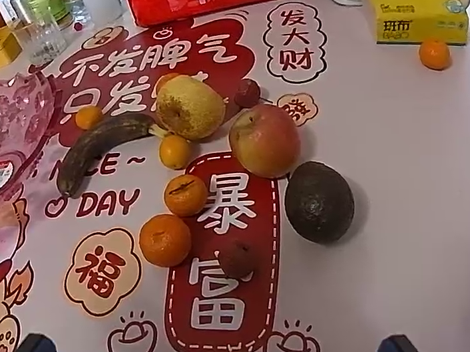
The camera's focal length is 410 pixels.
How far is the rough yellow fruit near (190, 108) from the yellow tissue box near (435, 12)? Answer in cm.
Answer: They're about 34.8 centimetres apart.
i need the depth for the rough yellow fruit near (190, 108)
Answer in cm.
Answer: Close to 39.3 centimetres.
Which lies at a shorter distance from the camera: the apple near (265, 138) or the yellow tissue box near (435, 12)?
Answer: the apple
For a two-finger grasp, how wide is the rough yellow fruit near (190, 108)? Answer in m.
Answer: roughly 0.073 metres
